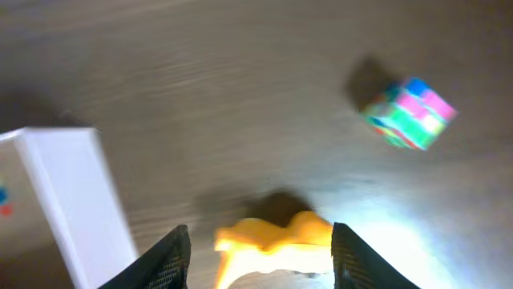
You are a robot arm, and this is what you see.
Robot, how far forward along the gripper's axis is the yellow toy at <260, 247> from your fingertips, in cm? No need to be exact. Around 14 cm forward.
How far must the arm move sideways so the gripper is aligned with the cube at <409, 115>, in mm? Maybe 169 mm to the right.
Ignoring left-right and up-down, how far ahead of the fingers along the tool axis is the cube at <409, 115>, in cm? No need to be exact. Around 20 cm to go.
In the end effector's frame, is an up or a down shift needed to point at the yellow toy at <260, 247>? Shift down.
